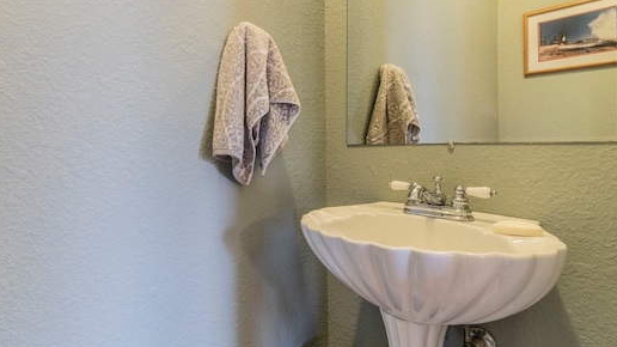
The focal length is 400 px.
[request] I'm checking: the chrome faucet further than 200 centimetres from the camera?
A: No
B: Yes
[reply] A
[request] The patterned towel at (251,102) is how far from the camera?
A: 61.7 centimetres
B: 98.1 centimetres
[reply] B
[request] the camera and the white sink basin at (433,262) less than 100 centimetres apart?
A: No
B: Yes
[reply] B
[request] what depth is point (291,176) at
A: 121.4 centimetres
B: 331.9 centimetres
C: 548.7 centimetres
D: 200.7 centimetres
[reply] A
[request] Is point (405,281) less than 100 centimetres away from where the picture was taken?
A: No
B: Yes
[reply] B
[request] What distance is point (68,97) from the camera at?
A: 573.9 centimetres
B: 297.9 centimetres
C: 80.3 centimetres
D: 154.6 centimetres
[reply] C
[request] Tell me the distance between the patterned towel at (251,102) and the chrome faucet at (440,200).
A: 52.8 centimetres
B: 96.6 centimetres
[reply] A
[request] Tell me how far it is between the white sink basin at (433,262) and point (68,97).
A: 75.9 centimetres
B: 11.1 centimetres
C: 40.0 centimetres
D: 21.1 centimetres
[reply] A
